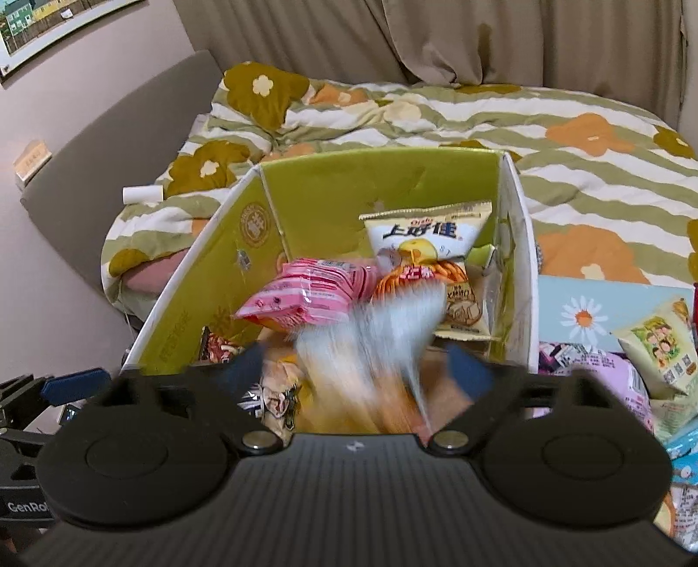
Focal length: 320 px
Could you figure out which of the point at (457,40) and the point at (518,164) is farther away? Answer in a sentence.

Of the point at (457,40) and the point at (518,164), the more distant from the viewpoint is the point at (457,40).

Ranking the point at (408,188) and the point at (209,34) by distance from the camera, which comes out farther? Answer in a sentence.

For the point at (408,188) versus the point at (209,34), the deeper object is the point at (209,34).

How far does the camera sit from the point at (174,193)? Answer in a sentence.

Judging by eye, the point at (174,193) is 0.846 meters from the camera.

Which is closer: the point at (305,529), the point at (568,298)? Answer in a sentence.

Of the point at (305,529) and the point at (568,298), the camera is closer to the point at (305,529).

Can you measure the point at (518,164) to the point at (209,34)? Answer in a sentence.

A string stretched from the point at (518,164) to the point at (209,34) would measure 1.451 meters.

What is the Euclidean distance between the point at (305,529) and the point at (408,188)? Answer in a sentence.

The segment joining the point at (305,529) and the point at (408,188) has a length of 0.291 meters.

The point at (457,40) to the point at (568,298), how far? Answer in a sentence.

The point at (568,298) lies at a distance from the point at (457,40) of about 1.112 meters.

